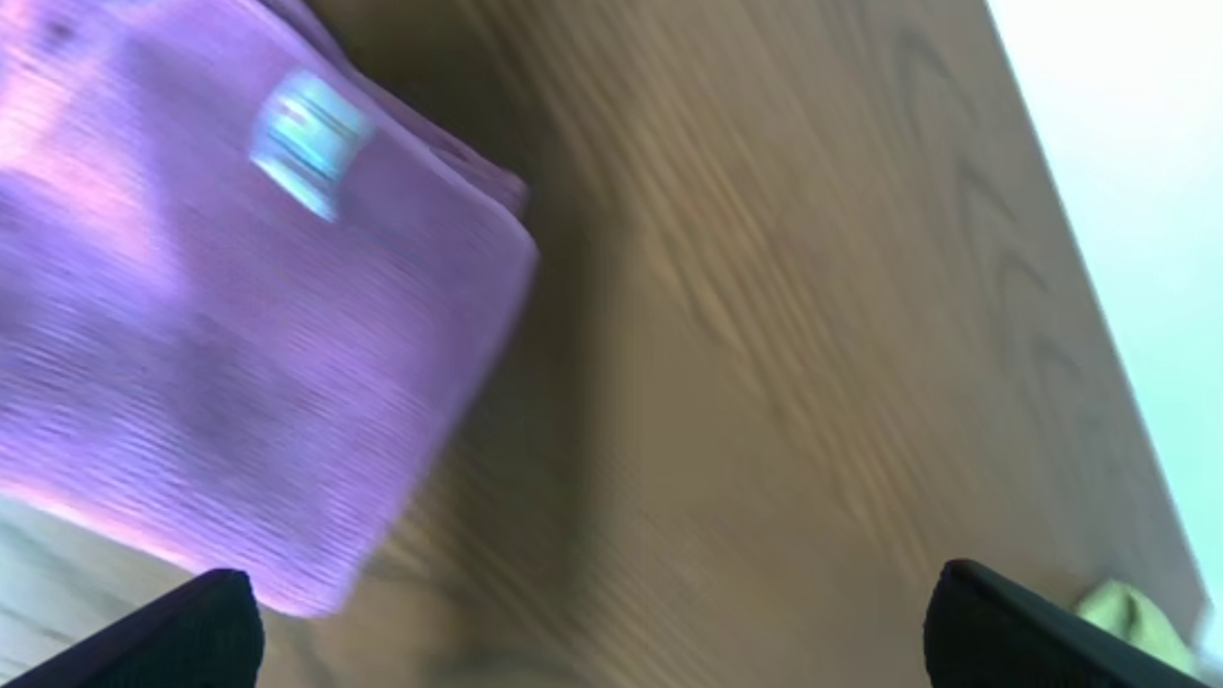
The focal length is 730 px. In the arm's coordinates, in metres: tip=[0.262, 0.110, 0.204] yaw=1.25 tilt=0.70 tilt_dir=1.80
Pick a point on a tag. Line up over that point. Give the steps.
Tag: pixel (311, 136)
Going straight down, the gripper lands at: (297, 415)
Offset right in the picture ≈ 0.004 m
Offset up in the picture ≈ 0.075 m
Picture right, in the arm's axes = (cos(yaw), sin(yaw)) = (cos(1.25), sin(1.25)) = (0.315, 0.949)
Picture up, in the arm's axes = (-sin(yaw), cos(yaw)) = (-0.949, 0.315)
Move = offset right × picture right + offset up × picture up = 0.004 × (0.315, 0.949) + 0.075 × (-0.949, 0.315) = (-0.070, 0.027) m
Goal = tip + move = (0.262, 0.110) + (-0.070, 0.027) = (0.192, 0.137) m
Distance to move = √((-0.070)² + 0.027²) = 0.075 m
Lined up to begin with (within 0.02 m)? 0.075 ≥ 0.02, so no
